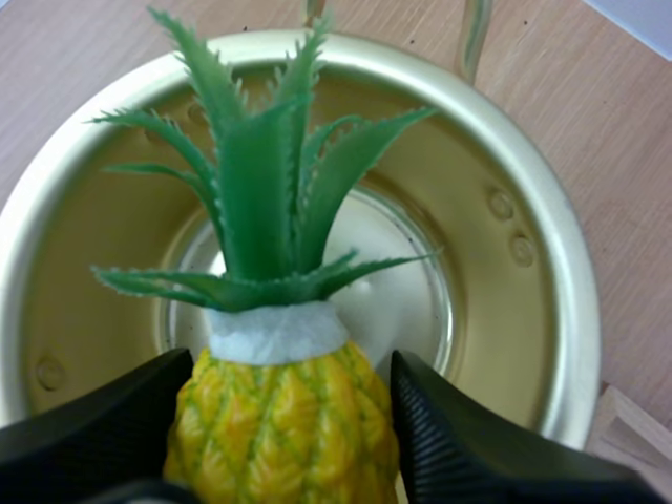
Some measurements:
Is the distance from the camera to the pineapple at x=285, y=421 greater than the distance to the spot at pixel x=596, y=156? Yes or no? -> no
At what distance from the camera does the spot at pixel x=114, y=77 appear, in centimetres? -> approximately 19.0 centimetres
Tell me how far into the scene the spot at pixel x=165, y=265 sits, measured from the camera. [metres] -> approximately 0.165 metres
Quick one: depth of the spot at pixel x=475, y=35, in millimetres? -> approximately 193 millimetres
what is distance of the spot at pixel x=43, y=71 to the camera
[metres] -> approximately 0.190 metres
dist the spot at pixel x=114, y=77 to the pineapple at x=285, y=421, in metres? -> approximately 0.187 metres
